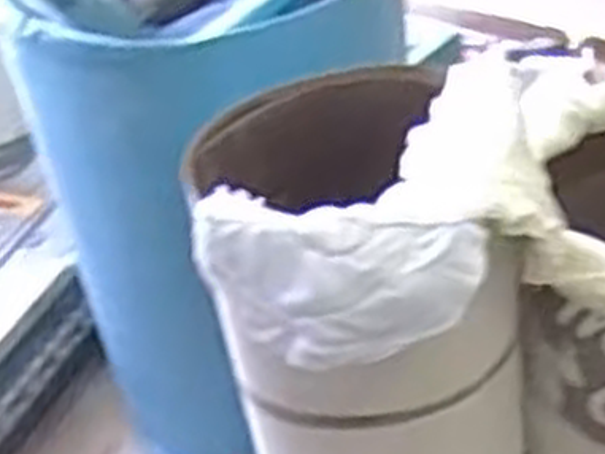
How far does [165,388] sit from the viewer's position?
1241 millimetres

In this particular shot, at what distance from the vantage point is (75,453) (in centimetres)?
130.1

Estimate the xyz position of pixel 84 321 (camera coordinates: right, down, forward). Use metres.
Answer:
(-0.230, 0.101, 1.343)

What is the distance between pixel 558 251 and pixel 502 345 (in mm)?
112

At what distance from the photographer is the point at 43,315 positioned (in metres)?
1.309

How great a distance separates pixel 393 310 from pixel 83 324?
0.663 m

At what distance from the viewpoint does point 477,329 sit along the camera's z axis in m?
0.847

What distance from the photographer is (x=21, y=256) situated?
138.2 cm

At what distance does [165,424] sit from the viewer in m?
1.257

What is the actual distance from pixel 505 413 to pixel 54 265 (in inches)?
24.38

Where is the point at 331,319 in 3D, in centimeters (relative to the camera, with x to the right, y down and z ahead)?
(1.8, 5.6, 75.1)

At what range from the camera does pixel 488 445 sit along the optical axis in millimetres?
929

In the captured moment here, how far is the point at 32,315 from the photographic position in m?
1.299

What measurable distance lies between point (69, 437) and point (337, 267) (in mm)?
652

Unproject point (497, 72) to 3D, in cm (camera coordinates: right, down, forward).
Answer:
(14.1, -11.1, 88.6)

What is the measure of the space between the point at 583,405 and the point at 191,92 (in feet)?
1.331

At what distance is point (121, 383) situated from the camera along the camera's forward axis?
1267 mm
